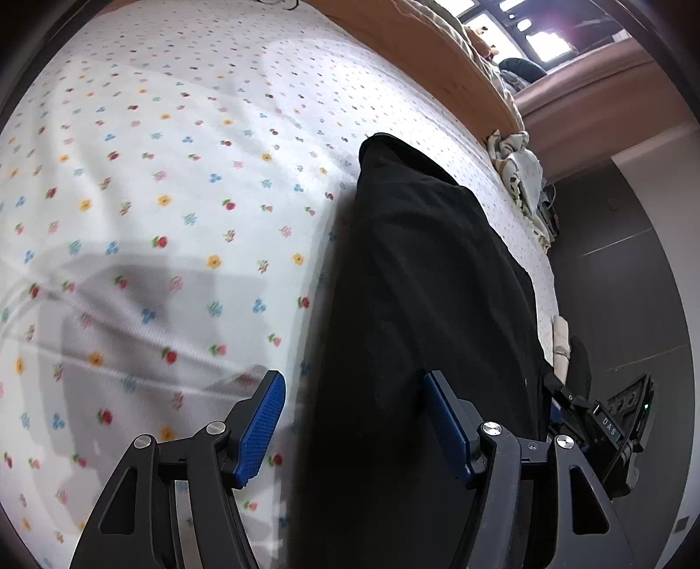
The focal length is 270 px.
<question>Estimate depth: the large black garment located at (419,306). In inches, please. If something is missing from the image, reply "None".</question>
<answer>approx. 5.2 inches</answer>
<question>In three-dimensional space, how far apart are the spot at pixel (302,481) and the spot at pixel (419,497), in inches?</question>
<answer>approx. 2.3 inches</answer>
